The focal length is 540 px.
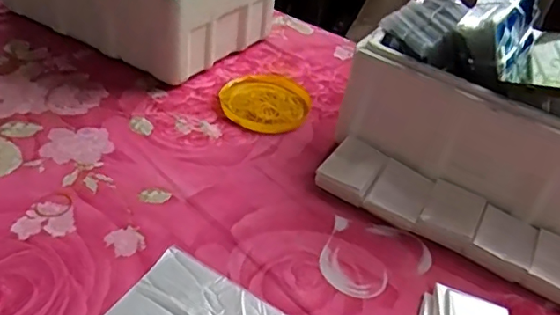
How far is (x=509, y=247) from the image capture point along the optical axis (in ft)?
1.947

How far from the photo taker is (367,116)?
0.678 m

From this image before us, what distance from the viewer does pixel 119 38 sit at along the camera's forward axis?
2.713 ft

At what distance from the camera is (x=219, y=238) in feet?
1.945

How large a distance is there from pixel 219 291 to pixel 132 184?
186 mm

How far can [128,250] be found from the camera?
56.4 centimetres

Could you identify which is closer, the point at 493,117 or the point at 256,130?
the point at 493,117

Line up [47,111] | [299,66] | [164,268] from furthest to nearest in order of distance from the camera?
[299,66] → [47,111] → [164,268]

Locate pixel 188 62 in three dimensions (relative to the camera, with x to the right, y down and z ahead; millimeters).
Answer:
(-135, -140, 796)

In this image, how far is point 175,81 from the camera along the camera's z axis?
0.801 m

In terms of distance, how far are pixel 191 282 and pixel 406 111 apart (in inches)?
12.57

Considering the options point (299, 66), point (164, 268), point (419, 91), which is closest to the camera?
point (164, 268)

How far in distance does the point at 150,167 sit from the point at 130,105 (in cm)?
13.2

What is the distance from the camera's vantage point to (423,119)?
2.102 ft

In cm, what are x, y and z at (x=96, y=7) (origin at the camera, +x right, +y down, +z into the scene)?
(-28.7, -23.5, 84.2)

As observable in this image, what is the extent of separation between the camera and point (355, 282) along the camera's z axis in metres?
0.564

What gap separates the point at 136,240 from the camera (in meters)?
0.576

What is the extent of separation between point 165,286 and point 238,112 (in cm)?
31.4

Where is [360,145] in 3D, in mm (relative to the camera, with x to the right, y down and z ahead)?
(103, -15, 689)

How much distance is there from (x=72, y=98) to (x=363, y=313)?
0.494m

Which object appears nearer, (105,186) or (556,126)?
(556,126)

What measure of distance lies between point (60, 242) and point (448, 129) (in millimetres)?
449

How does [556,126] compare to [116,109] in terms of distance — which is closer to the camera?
[556,126]
